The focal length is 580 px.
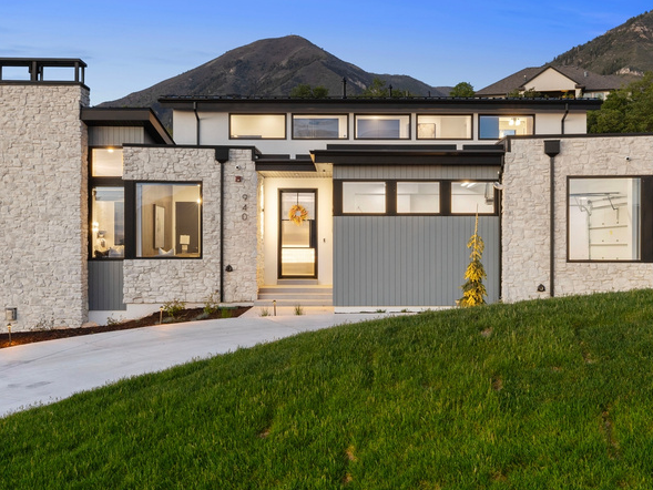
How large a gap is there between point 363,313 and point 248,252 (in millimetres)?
3182

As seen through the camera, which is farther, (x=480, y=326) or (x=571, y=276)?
(x=571, y=276)

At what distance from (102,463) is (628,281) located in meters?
11.8

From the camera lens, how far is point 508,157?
12.9 meters

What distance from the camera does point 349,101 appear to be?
18.9m

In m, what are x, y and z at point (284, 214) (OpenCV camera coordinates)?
(-1.12, -0.84, 16.14)

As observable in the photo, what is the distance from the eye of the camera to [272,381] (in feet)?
18.0

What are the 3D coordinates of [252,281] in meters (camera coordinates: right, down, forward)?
(-1.74, 0.87, 14.00)

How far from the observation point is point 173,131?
18742mm

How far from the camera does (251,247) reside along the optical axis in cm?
1400

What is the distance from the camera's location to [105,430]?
5.01 m

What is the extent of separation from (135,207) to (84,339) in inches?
164

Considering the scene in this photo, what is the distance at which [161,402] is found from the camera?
18.0ft

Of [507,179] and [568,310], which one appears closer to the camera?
[568,310]

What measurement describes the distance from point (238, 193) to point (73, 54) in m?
5.11

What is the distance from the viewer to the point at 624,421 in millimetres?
4029

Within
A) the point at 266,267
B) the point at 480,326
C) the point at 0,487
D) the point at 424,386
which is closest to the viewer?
the point at 0,487

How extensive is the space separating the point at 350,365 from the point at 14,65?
40.2 feet

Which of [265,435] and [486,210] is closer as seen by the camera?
[265,435]

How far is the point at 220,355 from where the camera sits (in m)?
7.40

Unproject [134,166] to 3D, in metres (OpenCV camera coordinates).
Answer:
(-4.41, -1.81, 13.88)

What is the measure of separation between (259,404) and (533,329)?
115 inches

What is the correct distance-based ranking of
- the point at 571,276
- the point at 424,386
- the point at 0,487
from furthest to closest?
the point at 571,276, the point at 424,386, the point at 0,487
